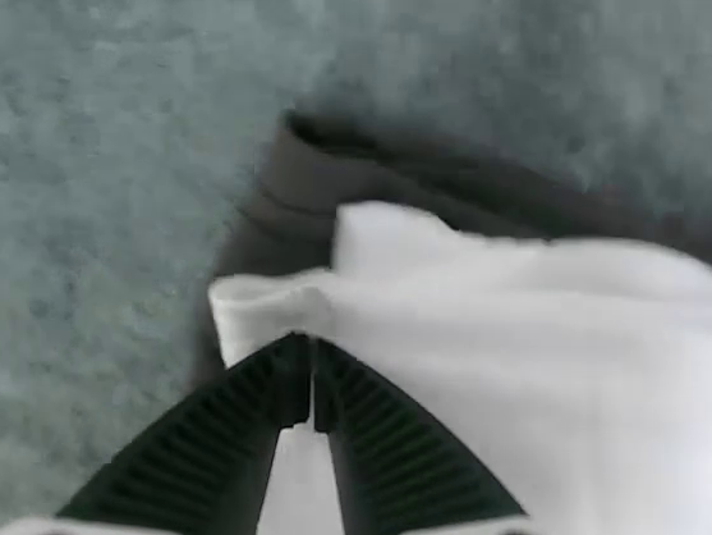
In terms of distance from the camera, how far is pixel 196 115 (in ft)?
0.405

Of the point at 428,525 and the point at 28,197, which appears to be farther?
the point at 28,197

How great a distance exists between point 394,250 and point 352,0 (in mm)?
55

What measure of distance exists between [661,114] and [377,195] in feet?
0.234

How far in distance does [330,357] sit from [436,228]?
3.7 cm

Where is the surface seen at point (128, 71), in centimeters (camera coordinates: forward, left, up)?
(12.0, 4.8, 4.1)

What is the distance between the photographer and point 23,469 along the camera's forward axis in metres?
0.131

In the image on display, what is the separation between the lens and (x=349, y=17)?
0.409ft

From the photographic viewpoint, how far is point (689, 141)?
0.459ft

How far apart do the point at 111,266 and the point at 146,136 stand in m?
0.029

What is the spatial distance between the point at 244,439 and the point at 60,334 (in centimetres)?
5.6

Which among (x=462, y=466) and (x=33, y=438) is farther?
(x=33, y=438)

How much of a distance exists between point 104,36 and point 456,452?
106mm

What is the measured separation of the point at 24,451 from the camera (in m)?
0.130

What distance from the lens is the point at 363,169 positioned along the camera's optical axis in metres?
0.129

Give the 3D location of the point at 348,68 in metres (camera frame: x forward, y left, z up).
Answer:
(0.126, 0.002, 0.044)

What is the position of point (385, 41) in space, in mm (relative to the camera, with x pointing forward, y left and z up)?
(127, -6, 50)

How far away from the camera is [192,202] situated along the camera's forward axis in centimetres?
12.6

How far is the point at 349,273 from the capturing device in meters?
0.128

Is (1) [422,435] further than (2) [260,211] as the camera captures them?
No

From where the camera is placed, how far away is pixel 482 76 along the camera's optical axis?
13.1 centimetres
